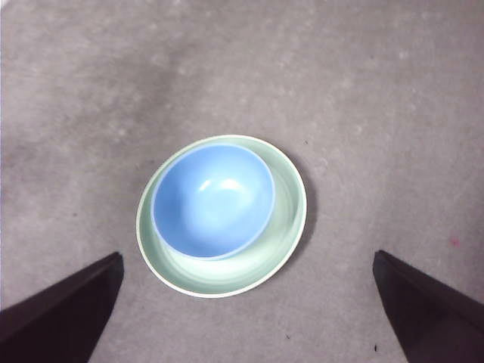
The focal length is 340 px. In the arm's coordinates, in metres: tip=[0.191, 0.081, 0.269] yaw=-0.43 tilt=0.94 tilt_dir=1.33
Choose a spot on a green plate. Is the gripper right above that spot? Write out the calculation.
Green plate: pixel (237, 274)
Spot straight below the gripper: (312, 343)
Error right in the picture ≈ -0.073 m
Error up in the picture ≈ 0.069 m
Picture right, in the arm's axes = (cos(yaw), sin(yaw)) = (cos(-0.43), sin(-0.43)) = (0.909, -0.417)
Picture up, in the arm's axes = (-sin(yaw), cos(yaw)) = (0.417, 0.909)
Move = error right * picture right + error up * picture up = -0.073 * (0.909, -0.417) + 0.069 * (0.417, 0.909) = (-0.038, 0.093) m
Target = tip + move = (0.191, 0.081) + (-0.038, 0.093) = (0.153, 0.174) m
Length of the move = sqrt((-0.038)^2 + 0.093^2) = 0.100 m
Lined up (within 0.02 m)? 0.100 >= 0.02, so no
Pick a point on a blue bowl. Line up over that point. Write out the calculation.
Blue bowl: pixel (212, 202)
Spot straight below the gripper: (312, 343)
Error right in the picture ≈ -0.107 m
Error up in the picture ≈ 0.158 m
Picture right, in the arm's axes = (cos(yaw), sin(yaw)) = (cos(-0.43), sin(-0.43)) = (0.909, -0.417)
Picture up, in the arm's axes = (-sin(yaw), cos(yaw)) = (0.417, 0.909)
Move = error right * picture right + error up * picture up = -0.107 * (0.909, -0.417) + 0.158 * (0.417, 0.909) = (-0.031, 0.188) m
Target = tip + move = (0.191, 0.081) + (-0.031, 0.188) = (0.160, 0.269) m
Length of the move = sqrt((-0.031)^2 + 0.188^2) = 0.191 m
Lined up before the move (within 0.02 m)? 0.191 >= 0.02, so no
